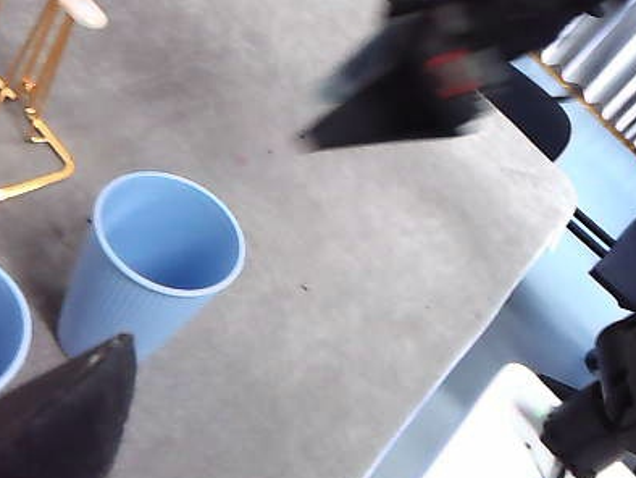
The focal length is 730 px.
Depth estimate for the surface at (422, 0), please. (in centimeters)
29.4 cm
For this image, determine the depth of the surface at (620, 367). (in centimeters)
54.8 cm
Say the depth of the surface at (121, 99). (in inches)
24.1 in
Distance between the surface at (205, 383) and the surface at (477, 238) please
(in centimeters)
36.6 cm
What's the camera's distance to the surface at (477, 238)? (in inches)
29.5 in
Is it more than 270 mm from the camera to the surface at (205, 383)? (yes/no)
yes
